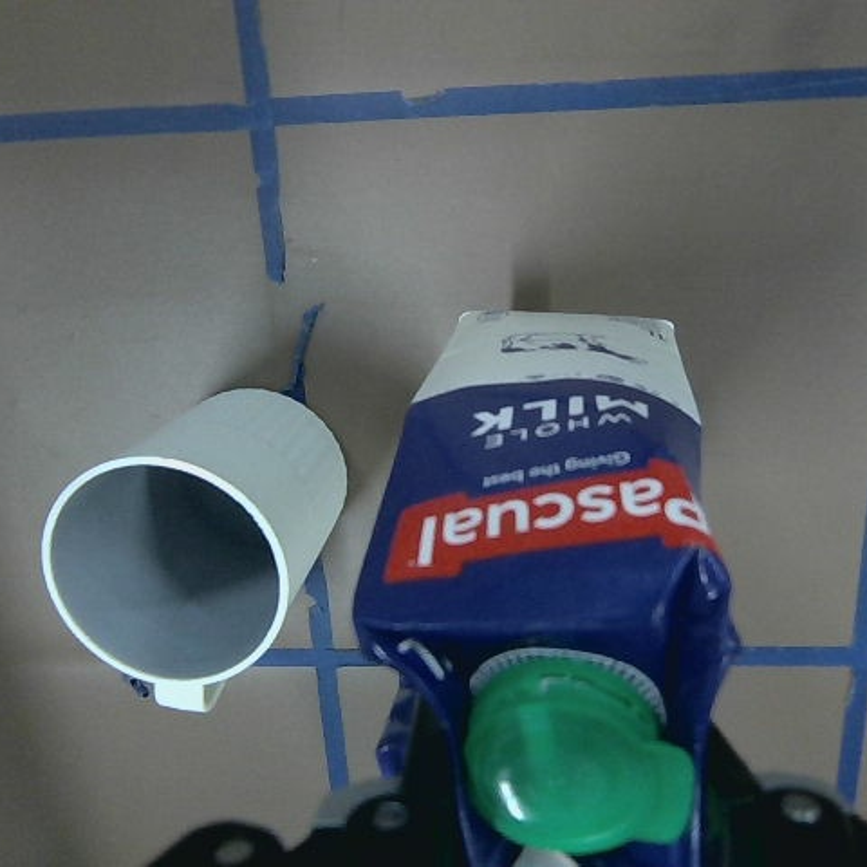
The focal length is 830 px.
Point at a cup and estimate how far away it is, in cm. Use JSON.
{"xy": [185, 542], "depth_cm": 34.4}
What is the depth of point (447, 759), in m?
0.131
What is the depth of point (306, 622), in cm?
38.7
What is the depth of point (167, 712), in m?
0.406
